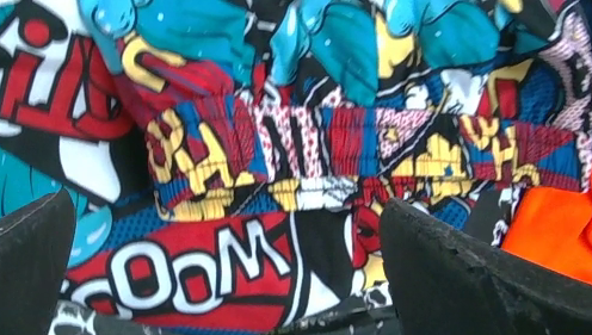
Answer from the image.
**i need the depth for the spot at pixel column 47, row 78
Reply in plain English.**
The spot at pixel column 47, row 78 is at a depth of 21.7 centimeters.

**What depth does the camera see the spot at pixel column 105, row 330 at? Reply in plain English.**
The camera is separated from the spot at pixel column 105, row 330 by 29.6 centimeters.

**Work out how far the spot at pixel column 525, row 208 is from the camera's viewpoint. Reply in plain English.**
Judging by eye, the spot at pixel column 525, row 208 is 45.7 centimeters from the camera.

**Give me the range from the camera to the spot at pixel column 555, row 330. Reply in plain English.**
From the viewpoint of this photo, the spot at pixel column 555, row 330 is 7.3 centimeters away.

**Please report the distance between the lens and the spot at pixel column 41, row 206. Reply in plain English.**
The estimated depth of the spot at pixel column 41, row 206 from the camera is 11.9 centimeters.

